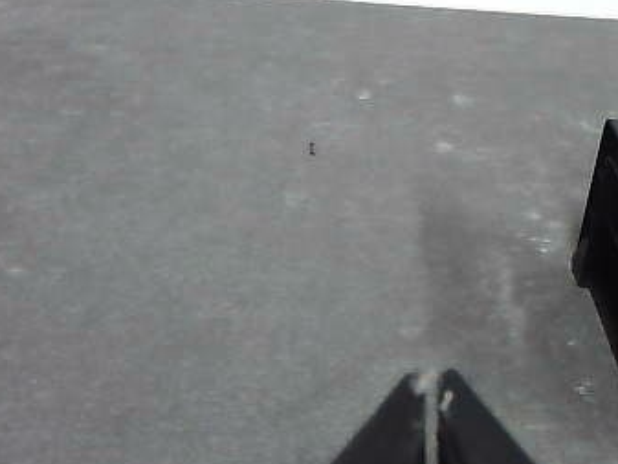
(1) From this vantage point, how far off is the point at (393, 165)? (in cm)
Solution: 45.5
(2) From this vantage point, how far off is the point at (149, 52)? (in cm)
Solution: 58.8
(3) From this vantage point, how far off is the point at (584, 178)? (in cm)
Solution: 44.6
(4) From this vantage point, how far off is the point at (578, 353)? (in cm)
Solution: 32.3
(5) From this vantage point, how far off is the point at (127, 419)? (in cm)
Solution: 29.8
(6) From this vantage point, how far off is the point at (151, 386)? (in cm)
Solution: 31.1
